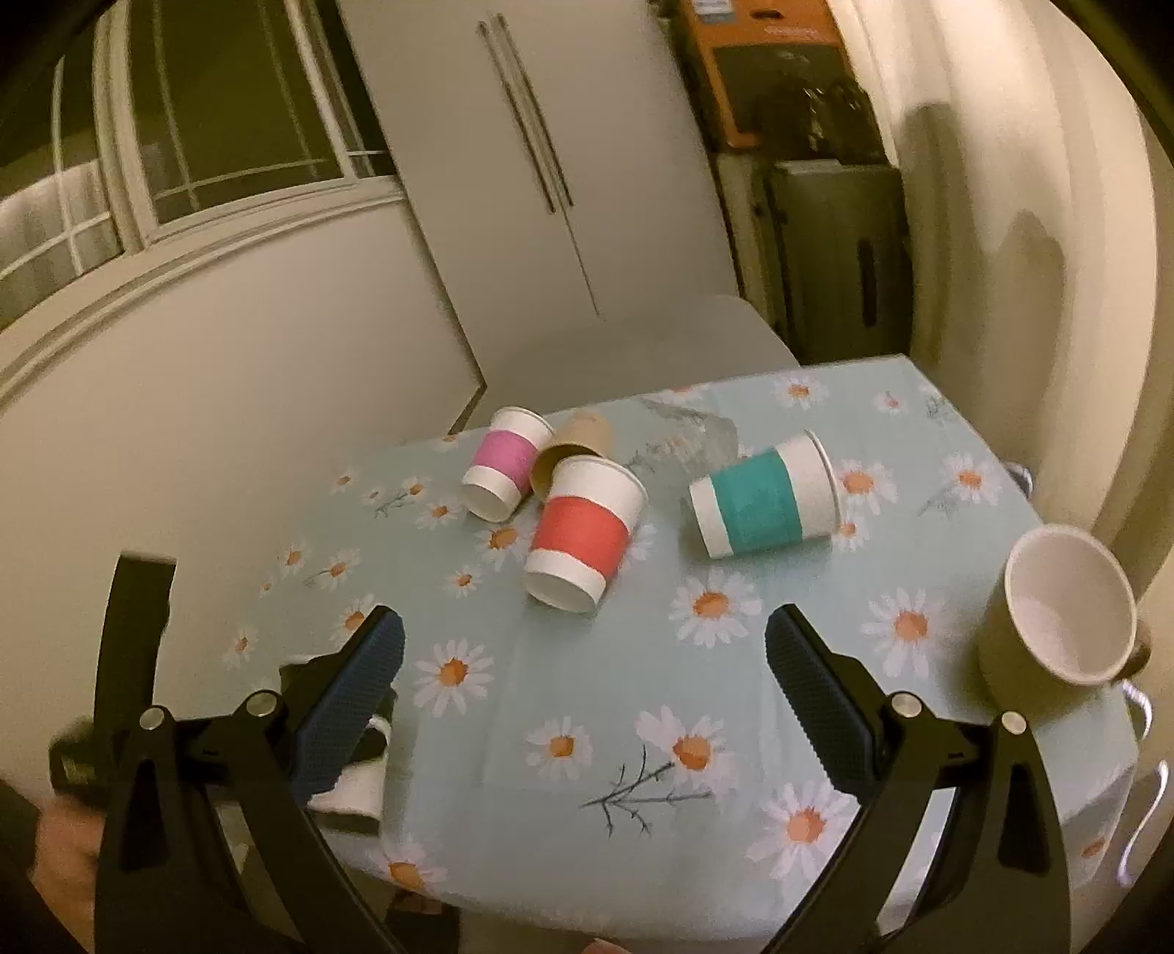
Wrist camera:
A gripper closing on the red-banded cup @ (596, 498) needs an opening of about 60 mm.
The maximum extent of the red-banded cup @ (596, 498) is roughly 107 mm.
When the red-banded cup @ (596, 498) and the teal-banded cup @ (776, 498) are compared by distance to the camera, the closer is the teal-banded cup.
